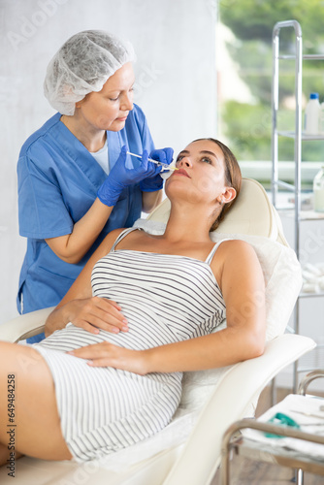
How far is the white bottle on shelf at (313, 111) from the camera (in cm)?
234.4
